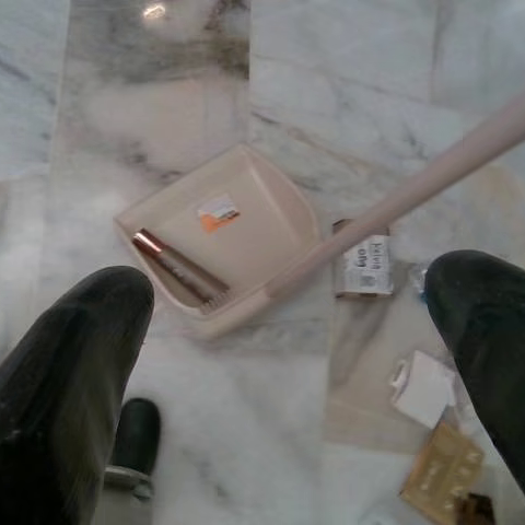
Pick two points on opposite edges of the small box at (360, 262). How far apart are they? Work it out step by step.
True size ≈ 9.2 cm
Edge pixels: (337, 262), (391, 262)
Size in pixels = 391 − 337 = 54 px
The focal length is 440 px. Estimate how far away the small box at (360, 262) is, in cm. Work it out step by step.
Distance from the camera = focal length × true size / size in pixels = 440 × 9.2 / 54 = 75.0 cm
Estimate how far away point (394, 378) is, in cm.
75.5
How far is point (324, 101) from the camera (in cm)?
82.4
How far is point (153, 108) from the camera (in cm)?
76.2
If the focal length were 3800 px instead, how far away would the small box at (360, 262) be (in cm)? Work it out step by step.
Distance from the camera = focal length × true size / size in pixels = 3800 × 9.2 / 54 = 647.4 cm
